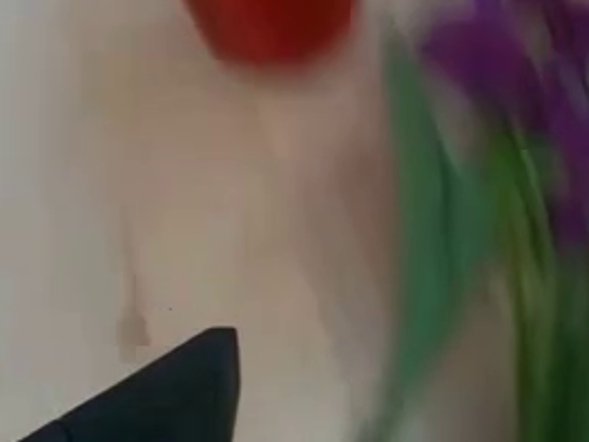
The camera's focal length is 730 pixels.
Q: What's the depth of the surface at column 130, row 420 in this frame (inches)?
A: about 3.0 inches
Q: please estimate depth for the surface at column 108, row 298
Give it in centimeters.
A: about 19.8 centimeters
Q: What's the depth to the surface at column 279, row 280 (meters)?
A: about 0.190 meters
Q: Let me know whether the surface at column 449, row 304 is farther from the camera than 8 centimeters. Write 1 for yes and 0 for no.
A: 1
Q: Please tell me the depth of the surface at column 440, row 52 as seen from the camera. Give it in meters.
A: about 0.200 meters
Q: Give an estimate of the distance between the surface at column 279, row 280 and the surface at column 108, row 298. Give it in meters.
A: about 0.046 meters
